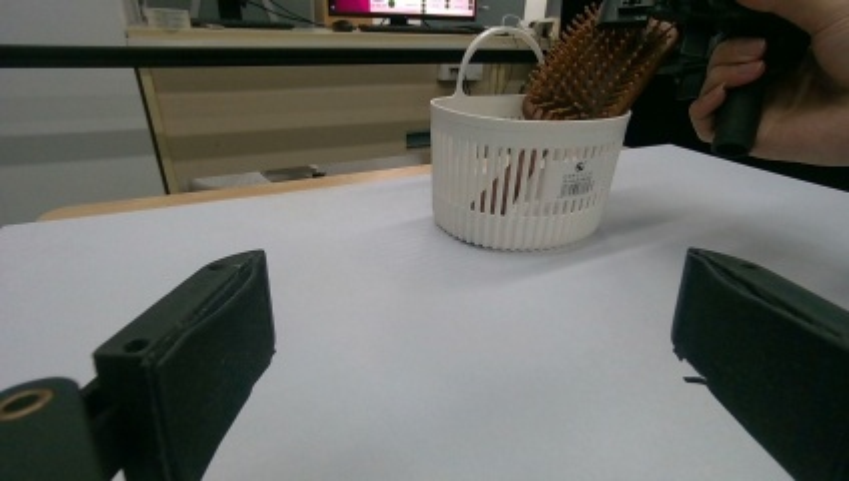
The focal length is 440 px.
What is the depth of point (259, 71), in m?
1.30
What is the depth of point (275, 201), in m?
0.42
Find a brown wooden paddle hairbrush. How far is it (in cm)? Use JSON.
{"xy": [591, 79], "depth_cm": 35.6}
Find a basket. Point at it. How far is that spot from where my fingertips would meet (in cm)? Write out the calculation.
Where the fingertips would meet: pixel (462, 269), depth ≈ 11.4 cm
Basket: pixel (523, 171), depth ≈ 30.5 cm
Forward = object depth - fingertip depth = 30.5 - 11.4 = 19.1 cm
Right of the fingertips ≈ 5.9 cm
Down from the fingertips ≈ -5.6 cm
Distance = √(forward² + right² + down²) = √(19.1² + 5.9² + (-5.6)²) = 20.8 cm
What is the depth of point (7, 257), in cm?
30.9
